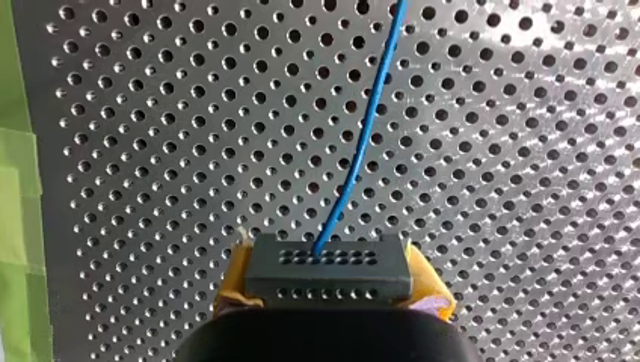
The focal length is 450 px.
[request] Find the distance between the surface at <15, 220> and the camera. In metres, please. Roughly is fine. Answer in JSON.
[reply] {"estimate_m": 0.34}
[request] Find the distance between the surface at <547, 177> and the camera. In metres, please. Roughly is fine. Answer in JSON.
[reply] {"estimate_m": 0.32}
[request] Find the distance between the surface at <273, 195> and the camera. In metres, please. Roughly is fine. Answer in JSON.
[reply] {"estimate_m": 0.33}
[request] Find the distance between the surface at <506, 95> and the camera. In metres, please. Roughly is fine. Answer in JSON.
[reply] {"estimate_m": 0.30}
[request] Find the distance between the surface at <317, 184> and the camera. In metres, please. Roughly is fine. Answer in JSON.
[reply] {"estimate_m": 0.33}
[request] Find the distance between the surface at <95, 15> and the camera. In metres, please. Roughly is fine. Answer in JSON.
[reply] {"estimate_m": 0.28}
